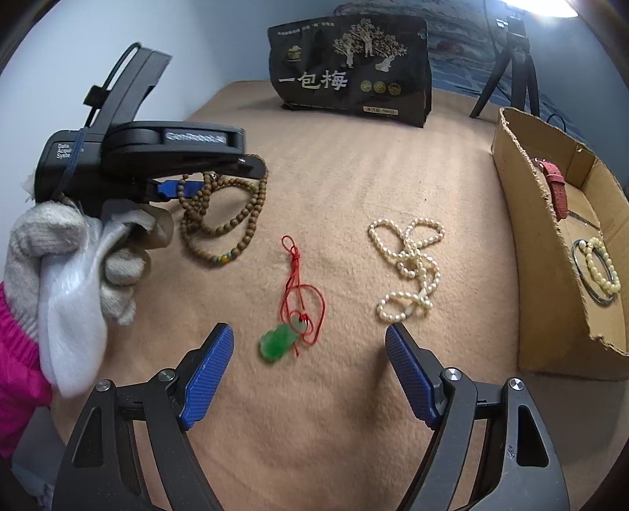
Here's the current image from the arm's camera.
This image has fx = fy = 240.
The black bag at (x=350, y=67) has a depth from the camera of 235 mm.
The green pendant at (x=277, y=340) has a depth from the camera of 131 mm.
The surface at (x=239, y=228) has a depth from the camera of 190 mm.
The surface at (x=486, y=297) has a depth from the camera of 121 mm.
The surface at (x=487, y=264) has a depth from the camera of 133 mm.
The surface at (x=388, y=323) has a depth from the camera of 127 mm.
